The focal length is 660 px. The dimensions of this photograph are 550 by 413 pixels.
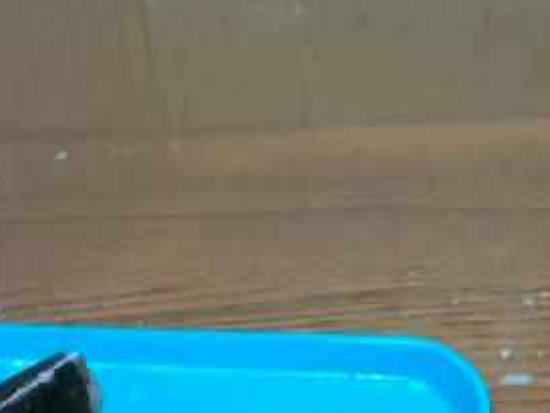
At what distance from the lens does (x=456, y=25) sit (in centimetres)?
56.1

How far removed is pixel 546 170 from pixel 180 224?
289 millimetres

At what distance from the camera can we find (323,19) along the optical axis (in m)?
0.595

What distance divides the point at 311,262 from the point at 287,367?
103 millimetres

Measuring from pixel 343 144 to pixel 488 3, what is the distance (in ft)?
0.598

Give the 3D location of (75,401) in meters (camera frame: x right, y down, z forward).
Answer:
(-0.027, 0.027, 0.100)

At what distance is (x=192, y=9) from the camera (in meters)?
0.629

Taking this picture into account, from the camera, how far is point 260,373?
0.361m

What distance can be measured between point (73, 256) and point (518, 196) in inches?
12.96

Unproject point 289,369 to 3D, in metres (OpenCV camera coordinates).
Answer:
(0.009, 0.085, 0.358)

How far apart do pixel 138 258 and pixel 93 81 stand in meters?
0.276

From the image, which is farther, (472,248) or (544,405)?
(472,248)

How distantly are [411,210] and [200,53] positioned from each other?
0.286 metres

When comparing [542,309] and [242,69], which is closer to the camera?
[542,309]

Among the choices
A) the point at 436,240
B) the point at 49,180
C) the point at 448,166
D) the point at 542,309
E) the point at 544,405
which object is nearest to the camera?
the point at 544,405

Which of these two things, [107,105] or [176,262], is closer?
[176,262]

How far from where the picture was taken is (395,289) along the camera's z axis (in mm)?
403

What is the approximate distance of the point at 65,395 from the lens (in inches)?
3.85

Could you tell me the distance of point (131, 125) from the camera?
71.3cm

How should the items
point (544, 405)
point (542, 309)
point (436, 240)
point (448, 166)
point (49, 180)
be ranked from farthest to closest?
point (49, 180) → point (448, 166) → point (436, 240) → point (542, 309) → point (544, 405)

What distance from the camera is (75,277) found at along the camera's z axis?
1.605ft

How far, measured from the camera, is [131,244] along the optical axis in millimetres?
513

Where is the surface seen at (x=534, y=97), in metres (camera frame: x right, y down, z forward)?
(0.240, -0.100, 0.570)
